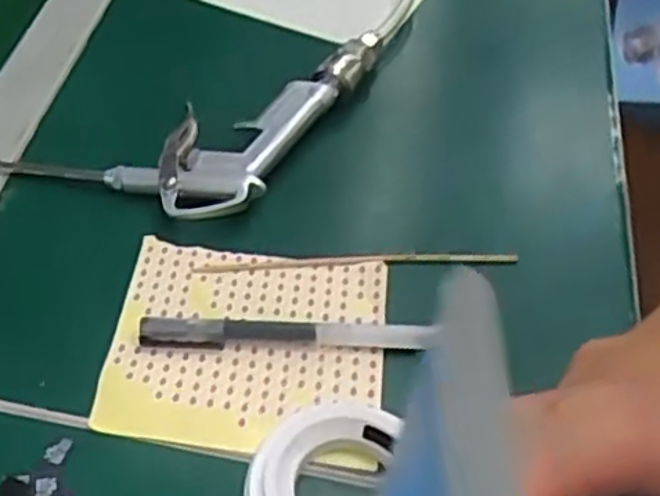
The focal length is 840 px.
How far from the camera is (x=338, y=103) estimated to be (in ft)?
1.468

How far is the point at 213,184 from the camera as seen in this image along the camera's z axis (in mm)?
395

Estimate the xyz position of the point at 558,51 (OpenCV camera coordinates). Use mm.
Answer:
(389, -341, 1542)

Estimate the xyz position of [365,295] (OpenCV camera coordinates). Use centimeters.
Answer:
(1.4, 2.1, 37.4)

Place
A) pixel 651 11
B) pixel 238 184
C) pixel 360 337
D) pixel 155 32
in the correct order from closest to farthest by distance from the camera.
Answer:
pixel 360 337 → pixel 238 184 → pixel 155 32 → pixel 651 11

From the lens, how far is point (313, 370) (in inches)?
13.61

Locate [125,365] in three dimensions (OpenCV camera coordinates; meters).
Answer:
(-0.085, 0.049, 0.340)

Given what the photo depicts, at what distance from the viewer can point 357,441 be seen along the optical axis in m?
0.319

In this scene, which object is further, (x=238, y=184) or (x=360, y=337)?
(x=238, y=184)

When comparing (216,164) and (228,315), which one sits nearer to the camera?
(228,315)

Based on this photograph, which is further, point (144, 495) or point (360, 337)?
point (360, 337)

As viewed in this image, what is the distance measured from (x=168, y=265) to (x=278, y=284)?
0.170 ft

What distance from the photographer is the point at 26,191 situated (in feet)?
1.342

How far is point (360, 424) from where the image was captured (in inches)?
12.59

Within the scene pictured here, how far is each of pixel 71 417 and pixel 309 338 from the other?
4.03 inches

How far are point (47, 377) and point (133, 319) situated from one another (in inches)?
1.74

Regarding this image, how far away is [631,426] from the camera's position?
0.210 metres

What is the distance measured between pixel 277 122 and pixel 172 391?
153 millimetres

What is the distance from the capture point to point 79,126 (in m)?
0.481

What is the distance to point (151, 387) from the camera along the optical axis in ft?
1.100

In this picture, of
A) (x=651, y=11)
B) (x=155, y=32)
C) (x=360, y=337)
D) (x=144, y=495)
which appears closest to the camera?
(x=144, y=495)

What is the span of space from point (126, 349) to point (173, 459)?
0.177 ft

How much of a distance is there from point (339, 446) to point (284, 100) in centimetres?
18.9
